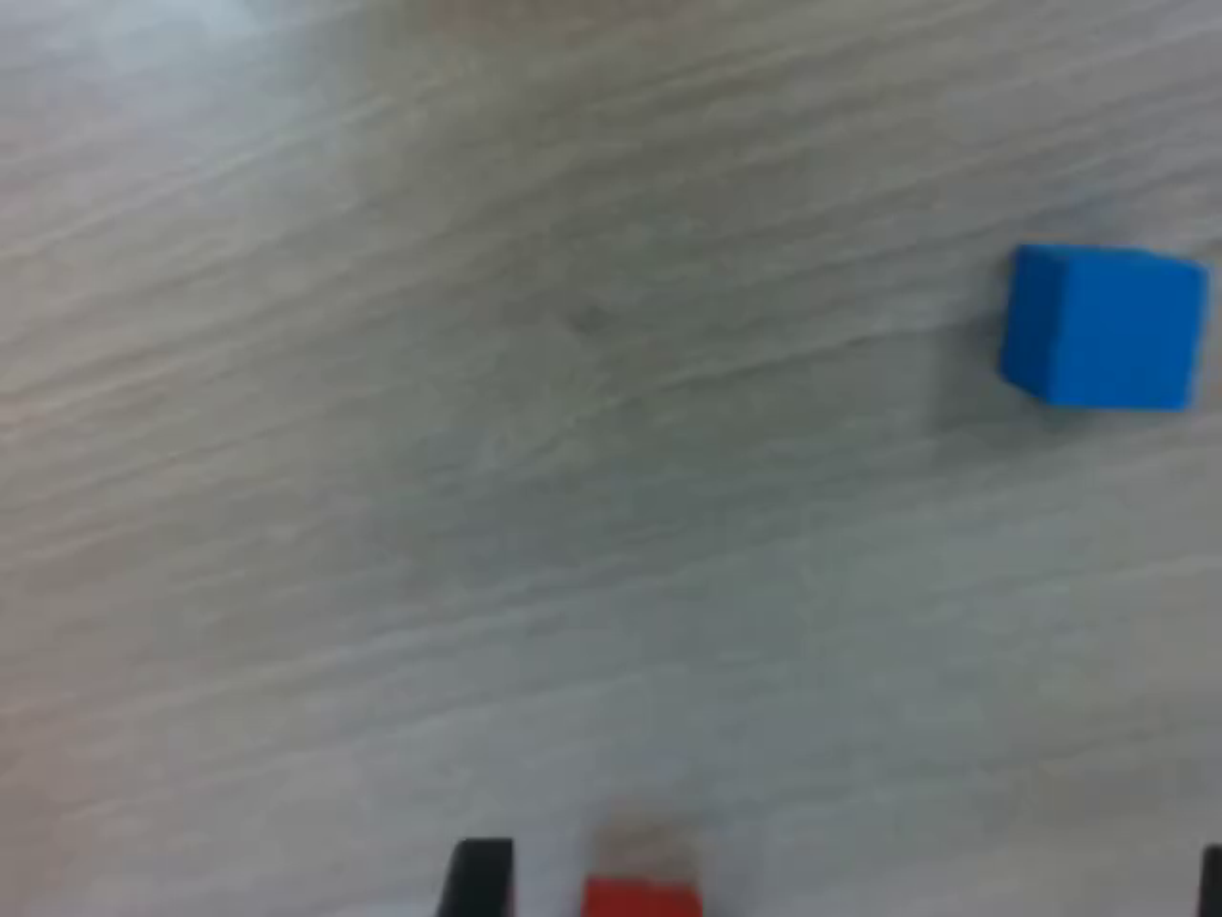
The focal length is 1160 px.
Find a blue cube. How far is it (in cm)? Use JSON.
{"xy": [1104, 325], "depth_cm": 20.3}
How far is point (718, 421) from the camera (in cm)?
23.3
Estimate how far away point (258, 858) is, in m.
0.259
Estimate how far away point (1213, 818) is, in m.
0.254
